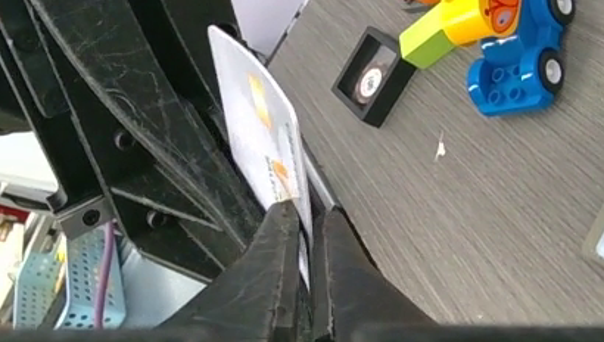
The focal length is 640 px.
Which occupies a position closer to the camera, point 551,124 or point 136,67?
point 136,67

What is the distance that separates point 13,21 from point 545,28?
328 millimetres

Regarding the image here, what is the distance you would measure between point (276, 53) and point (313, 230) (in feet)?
2.316

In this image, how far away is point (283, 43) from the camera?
73.7 centimetres

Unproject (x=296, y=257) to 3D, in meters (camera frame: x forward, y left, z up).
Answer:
(0.111, 0.001, -0.015)

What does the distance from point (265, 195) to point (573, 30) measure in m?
0.315

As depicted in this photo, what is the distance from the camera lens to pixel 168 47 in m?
0.183

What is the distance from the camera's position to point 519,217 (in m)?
0.397

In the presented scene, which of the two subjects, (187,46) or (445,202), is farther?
(445,202)

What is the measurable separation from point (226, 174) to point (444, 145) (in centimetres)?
33.1

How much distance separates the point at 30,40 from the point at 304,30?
551 millimetres

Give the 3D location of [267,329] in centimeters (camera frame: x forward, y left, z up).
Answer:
(7.9, 0.4, -1.9)

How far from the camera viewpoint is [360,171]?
548 millimetres

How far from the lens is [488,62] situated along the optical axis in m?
0.420

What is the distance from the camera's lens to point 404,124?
1.697 ft

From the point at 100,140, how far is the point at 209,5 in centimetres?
5.2

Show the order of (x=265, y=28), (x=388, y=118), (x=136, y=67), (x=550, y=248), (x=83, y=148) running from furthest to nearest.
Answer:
(x=265, y=28) > (x=388, y=118) > (x=550, y=248) > (x=83, y=148) > (x=136, y=67)

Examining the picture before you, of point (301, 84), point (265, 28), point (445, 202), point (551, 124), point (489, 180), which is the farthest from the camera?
point (265, 28)

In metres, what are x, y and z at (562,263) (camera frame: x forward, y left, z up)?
(0.363, -0.150, -0.053)

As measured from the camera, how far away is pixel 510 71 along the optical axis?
1.333ft

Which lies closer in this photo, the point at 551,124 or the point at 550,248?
the point at 550,248

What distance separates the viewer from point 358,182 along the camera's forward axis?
1.782 ft

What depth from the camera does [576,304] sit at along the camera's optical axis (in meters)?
0.348
